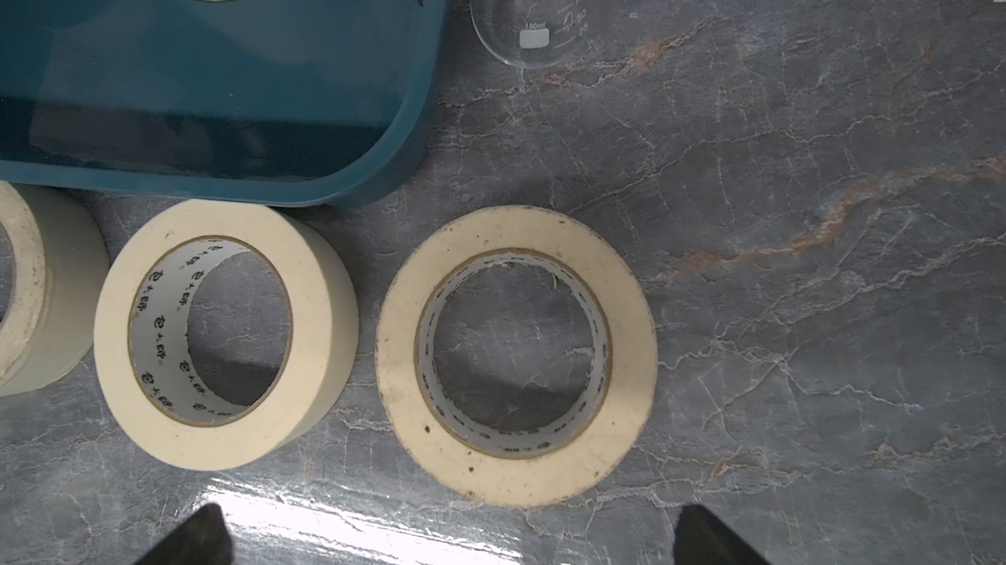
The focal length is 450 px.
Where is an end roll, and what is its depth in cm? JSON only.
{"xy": [518, 235], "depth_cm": 19.1}
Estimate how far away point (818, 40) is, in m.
0.217
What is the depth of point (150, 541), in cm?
23.9
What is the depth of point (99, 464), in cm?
24.7
